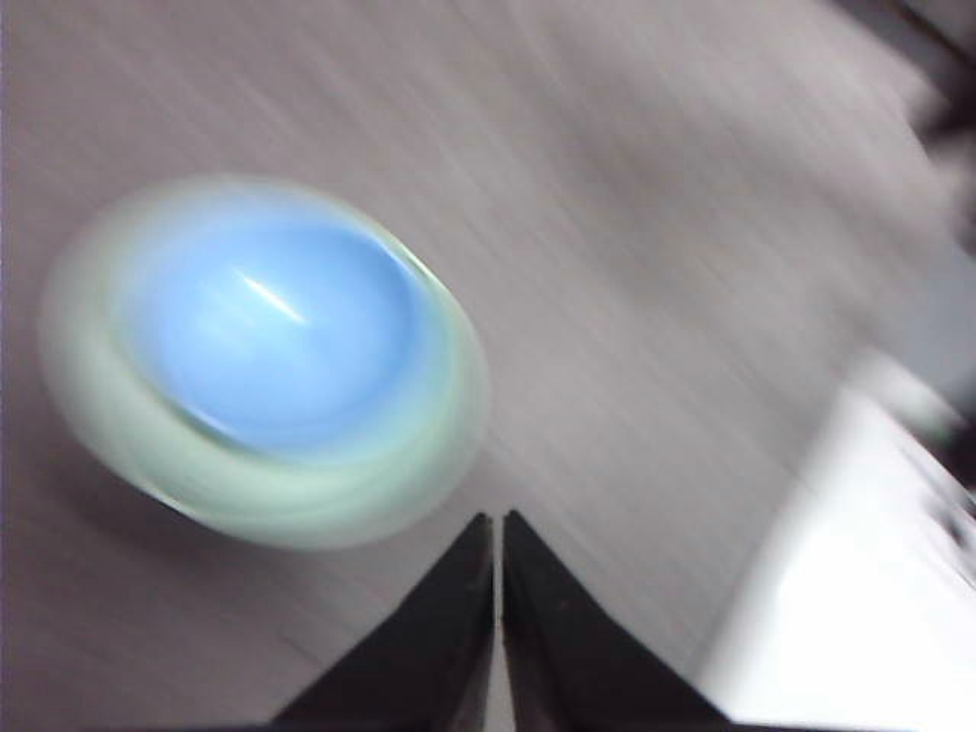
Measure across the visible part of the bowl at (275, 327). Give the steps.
True span ≈ 25.9 cm
Edges: (65, 250), (468, 470)
Span in pixels = √((468 − 65)² + (470 − 250)²) = 459 px
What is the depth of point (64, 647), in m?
0.29
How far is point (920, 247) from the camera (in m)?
0.64
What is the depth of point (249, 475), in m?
0.33
